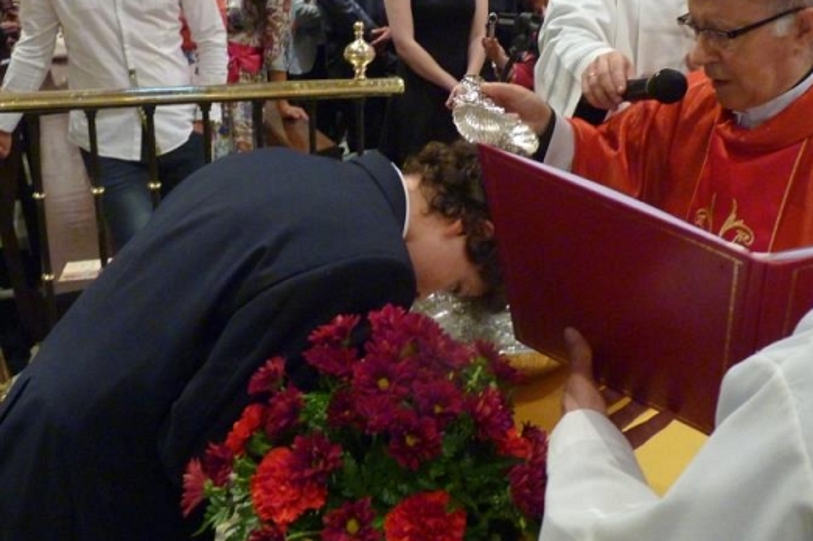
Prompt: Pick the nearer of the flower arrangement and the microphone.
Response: The flower arrangement, by the look of it.

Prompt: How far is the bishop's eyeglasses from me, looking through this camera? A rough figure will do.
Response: I'd estimate 2.3 m.

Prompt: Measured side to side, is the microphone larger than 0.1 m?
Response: No

